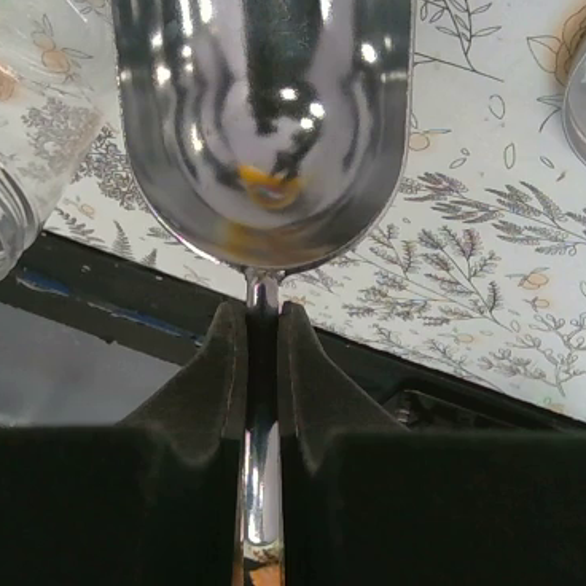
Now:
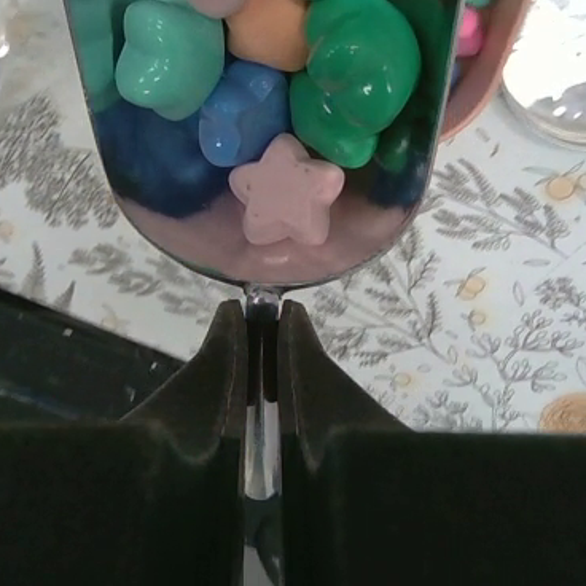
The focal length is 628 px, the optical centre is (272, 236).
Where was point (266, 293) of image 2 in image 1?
moved
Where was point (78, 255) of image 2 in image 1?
[154, 231]
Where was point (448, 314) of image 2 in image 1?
[510, 298]
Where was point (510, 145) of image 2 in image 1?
[579, 173]
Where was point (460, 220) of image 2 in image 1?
[523, 230]
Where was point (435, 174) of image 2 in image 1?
[494, 192]
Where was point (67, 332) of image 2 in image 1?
[158, 277]
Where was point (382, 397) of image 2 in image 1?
[446, 348]
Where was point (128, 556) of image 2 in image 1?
on the gripper
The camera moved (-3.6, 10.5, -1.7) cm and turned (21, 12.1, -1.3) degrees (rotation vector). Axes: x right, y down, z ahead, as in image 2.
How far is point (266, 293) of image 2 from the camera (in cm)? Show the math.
Match in image 1: it moved, so can't triangulate
Depth ≈ 12.8 cm
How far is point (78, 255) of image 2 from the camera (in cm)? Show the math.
Match in image 1: (154, 231)
Lens distortion: small
Corrected for the turn = (154, 231) rotated by (-21, -12.1, 1.3) degrees = (-9, 476)
Disparity in y = 476 - 255 = 221 px
Pixels from centre = 476 - 236 = 240 px
Depth = (focal length * move down - pixels from centre * move ahead) / disparity = (628 * 10.5 - 240 * (-1.7)) / 221 = (6594 - (-408)) / 221 = 7002 / 221 = 31.7 cm
